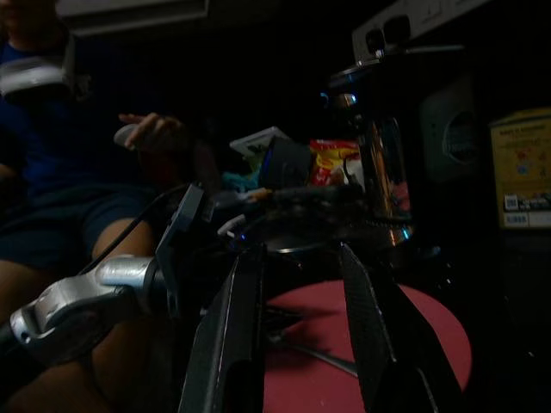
- Which is nearer to us in this shot, the spot at pixel (436, 297) or the spot at pixel (70, 24)?
= spot at pixel (436, 297)
- Report the point-to-point distance between the spot at pixel (195, 206) and the spot at pixel (70, 24). Measure in cm. Number only.
= 108
- Check whether the spot at pixel (271, 144) lies at a greater depth than the spot at pixel (278, 206).
= yes
- Compare the depth of the spot at pixel (195, 206) and the spot at pixel (362, 211); which is closer to the camera?
= spot at pixel (195, 206)
- Estimate, in the real 3D scene, the distance from the spot at pixel (362, 211) to the spot at pixel (256, 151). Measure in cm. Number only.
= 58
